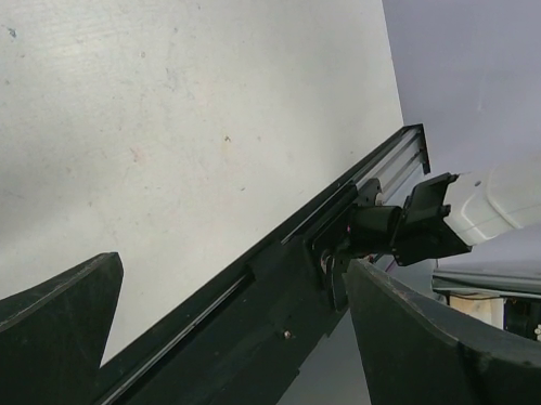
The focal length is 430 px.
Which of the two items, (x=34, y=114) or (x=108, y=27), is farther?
(x=108, y=27)

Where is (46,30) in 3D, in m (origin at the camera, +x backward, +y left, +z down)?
(-0.264, 0.142, -0.109)

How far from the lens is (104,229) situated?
0.292 meters

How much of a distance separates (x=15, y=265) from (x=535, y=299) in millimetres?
804

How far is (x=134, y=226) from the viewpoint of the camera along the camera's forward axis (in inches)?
12.26

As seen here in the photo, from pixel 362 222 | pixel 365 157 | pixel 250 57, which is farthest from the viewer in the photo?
pixel 365 157

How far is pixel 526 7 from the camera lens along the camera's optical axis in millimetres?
619

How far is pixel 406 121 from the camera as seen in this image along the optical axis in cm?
77.9

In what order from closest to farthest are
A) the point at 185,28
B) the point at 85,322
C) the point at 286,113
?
the point at 85,322 → the point at 185,28 → the point at 286,113

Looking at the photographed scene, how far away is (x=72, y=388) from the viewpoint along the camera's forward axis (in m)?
0.105

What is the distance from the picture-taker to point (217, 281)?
38.3 centimetres

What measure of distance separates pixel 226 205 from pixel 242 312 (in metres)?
0.105

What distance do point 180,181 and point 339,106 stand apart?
28.9 cm

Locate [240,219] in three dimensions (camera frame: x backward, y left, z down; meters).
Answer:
(-0.405, 0.029, 0.016)

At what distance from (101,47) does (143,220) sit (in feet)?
0.416

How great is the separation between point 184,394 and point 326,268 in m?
0.227

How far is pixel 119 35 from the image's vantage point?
1.005ft

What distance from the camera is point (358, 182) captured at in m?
0.597

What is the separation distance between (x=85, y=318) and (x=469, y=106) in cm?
73.0

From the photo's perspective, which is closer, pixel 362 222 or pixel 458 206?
pixel 458 206

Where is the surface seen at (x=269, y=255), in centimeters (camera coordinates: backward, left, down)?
(-44.0, 0.1, 5.4)

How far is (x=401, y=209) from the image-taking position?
52.9 centimetres

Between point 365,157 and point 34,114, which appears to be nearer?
point 34,114
